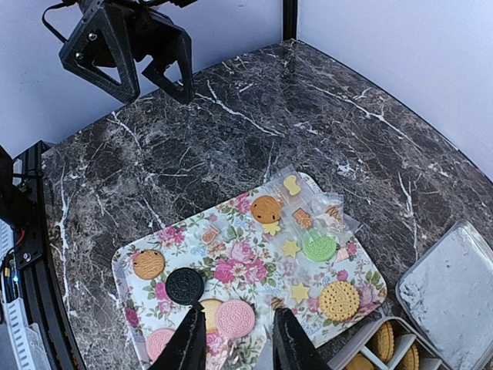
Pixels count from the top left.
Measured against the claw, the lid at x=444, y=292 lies right.
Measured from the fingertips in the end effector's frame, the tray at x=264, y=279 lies 29 mm to the right, 140 mm down and 159 mm forward.
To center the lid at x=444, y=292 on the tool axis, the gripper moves 271 mm to the right and 152 mm down.
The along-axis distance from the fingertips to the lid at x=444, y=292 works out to 110 mm.
